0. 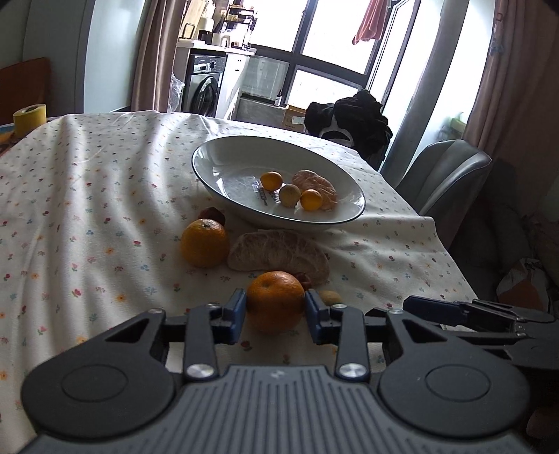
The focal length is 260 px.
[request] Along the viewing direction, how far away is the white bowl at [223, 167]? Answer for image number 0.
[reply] Around 31.5 cm.
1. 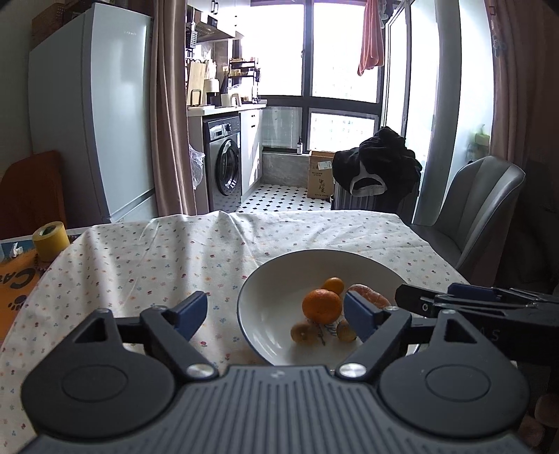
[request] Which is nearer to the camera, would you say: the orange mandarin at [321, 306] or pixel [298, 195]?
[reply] Should be the orange mandarin at [321, 306].
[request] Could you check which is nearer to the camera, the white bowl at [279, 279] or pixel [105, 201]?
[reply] The nearer one is the white bowl at [279, 279].
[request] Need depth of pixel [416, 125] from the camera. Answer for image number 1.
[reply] Roughly 151.4 cm.
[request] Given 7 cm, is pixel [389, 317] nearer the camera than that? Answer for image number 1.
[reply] No.
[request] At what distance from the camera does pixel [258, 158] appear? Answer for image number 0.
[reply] Roughly 35.5 cm.
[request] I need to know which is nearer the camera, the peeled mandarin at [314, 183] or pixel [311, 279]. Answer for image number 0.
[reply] pixel [311, 279]
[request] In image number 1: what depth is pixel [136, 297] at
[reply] The camera is 30.8 cm from pixel [136, 297].
